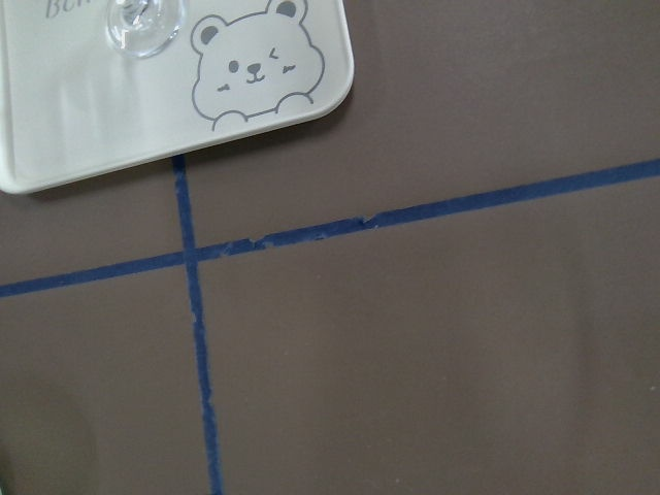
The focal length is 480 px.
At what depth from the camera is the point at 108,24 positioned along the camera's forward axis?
384 mm

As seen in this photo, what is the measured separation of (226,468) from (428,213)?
0.222 m

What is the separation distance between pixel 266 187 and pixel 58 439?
253 millimetres

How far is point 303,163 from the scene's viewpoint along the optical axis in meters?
0.335

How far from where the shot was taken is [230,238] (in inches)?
13.54

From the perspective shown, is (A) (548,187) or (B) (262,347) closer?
(A) (548,187)

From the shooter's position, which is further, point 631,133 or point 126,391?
point 126,391

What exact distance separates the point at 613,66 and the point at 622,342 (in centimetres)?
16.7

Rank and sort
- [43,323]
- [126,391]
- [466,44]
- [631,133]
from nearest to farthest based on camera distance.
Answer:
[631,133] < [466,44] < [126,391] < [43,323]

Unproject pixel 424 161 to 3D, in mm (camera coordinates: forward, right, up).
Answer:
(314, 61, 56)

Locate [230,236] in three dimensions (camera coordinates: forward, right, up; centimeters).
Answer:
(34.4, -7.3, 0.7)

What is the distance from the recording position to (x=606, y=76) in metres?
0.291

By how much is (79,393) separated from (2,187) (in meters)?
0.178

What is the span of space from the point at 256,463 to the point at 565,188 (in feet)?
0.884

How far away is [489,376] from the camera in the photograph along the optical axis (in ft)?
0.961

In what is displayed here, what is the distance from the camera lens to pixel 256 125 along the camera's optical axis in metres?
0.338

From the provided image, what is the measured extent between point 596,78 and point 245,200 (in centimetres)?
24.1

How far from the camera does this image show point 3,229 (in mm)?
396

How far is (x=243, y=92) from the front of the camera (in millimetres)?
349

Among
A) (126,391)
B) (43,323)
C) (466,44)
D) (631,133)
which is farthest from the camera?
(43,323)

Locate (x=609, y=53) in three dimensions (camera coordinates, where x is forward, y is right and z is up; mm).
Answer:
(292, 171, 119)

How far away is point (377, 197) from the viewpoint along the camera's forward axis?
0.320 metres
